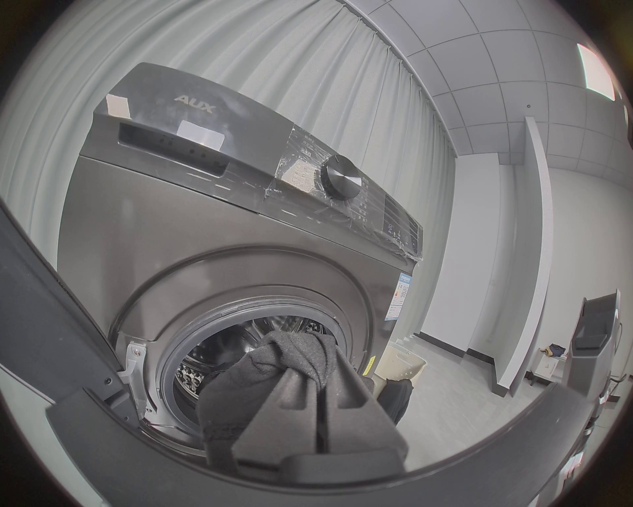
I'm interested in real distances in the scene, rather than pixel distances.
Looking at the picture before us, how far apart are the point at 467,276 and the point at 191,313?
2.71 m

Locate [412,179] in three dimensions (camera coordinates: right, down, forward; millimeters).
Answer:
(838, -642, 1309)

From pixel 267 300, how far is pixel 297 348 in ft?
0.47

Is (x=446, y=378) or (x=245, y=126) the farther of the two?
(x=446, y=378)

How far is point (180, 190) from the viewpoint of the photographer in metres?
0.13

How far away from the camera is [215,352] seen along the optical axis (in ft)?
1.53

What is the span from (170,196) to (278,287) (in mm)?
155

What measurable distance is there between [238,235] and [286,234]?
0.173 ft

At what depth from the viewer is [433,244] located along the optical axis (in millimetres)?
1781

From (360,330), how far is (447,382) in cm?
157.7

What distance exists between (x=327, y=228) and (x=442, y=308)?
8.392ft

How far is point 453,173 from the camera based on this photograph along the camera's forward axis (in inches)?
83.46

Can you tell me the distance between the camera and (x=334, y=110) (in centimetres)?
79.0

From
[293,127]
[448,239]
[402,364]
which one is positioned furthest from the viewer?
[448,239]

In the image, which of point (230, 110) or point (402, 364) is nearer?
point (230, 110)

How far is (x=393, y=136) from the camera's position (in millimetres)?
1106

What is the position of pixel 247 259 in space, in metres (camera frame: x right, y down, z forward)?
(-0.077, 0.008, 0.181)

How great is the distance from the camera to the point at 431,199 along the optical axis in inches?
63.25

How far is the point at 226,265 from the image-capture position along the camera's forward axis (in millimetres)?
171

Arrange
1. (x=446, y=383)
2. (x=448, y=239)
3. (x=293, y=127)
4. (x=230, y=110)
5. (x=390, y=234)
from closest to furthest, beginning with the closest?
1. (x=230, y=110)
2. (x=293, y=127)
3. (x=390, y=234)
4. (x=446, y=383)
5. (x=448, y=239)

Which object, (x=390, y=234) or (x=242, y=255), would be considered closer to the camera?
(x=242, y=255)

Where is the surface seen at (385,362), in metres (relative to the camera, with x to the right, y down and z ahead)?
(0.394, 0.626, 0.833)

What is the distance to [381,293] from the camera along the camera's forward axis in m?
0.32
